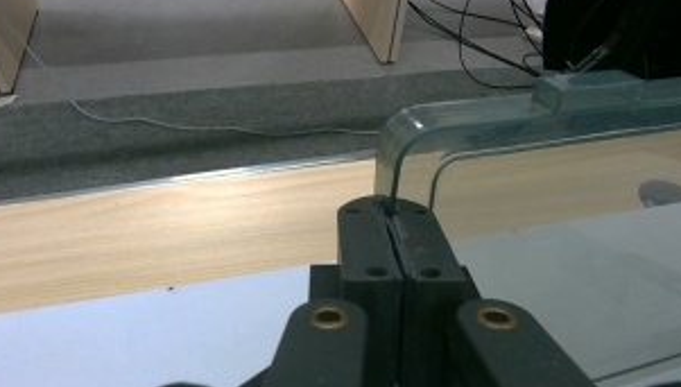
How far is the spot at pixel (614, 347) from where the picture was taken?
=> 205 mm
If I drew a straight line from the spot at pixel (89, 14) to the spot at pixel (614, 347), how long would it be?
=> 2045 mm
Find the depth of the spot at pixel (302, 293).
=> 256 mm
